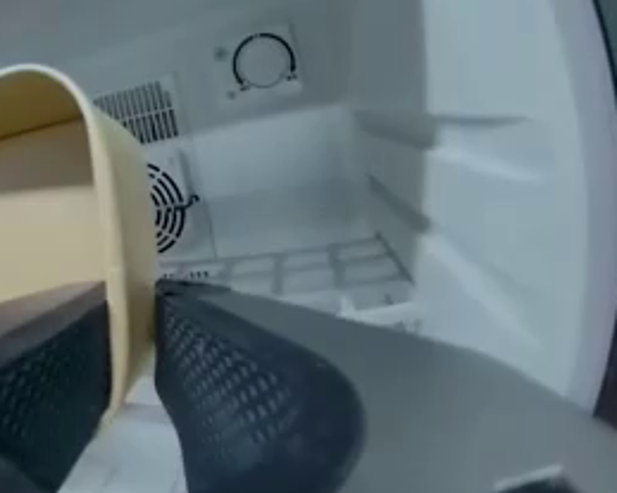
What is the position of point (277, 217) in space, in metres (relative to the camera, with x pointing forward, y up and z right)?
(0.282, 0.021, -0.022)

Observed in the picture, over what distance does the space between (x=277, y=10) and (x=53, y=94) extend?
7.53 inches

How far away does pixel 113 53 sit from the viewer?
229mm

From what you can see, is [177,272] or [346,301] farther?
[177,272]

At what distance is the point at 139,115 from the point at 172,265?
12.7 centimetres

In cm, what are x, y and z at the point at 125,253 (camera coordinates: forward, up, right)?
(9.7, -0.5, -5.0)

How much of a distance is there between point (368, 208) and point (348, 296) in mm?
82

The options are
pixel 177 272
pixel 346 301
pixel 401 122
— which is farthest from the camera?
pixel 177 272

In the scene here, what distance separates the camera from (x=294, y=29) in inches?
9.27

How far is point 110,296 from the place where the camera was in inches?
3.76

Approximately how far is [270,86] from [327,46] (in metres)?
0.051

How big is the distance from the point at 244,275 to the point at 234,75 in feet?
0.488

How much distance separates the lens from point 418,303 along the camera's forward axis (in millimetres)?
196

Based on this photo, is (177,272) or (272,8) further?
(177,272)

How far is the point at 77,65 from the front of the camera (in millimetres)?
230

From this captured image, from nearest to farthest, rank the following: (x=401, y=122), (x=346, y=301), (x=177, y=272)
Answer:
(x=401, y=122) → (x=346, y=301) → (x=177, y=272)

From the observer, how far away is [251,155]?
0.874 ft

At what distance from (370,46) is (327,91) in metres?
0.091

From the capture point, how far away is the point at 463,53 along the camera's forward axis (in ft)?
0.309

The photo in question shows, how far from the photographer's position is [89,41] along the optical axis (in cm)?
19.1

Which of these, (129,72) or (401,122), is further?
(129,72)

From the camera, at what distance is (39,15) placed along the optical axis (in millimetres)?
126

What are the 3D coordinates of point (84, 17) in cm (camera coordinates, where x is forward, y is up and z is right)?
(15.1, 12.9, -12.3)
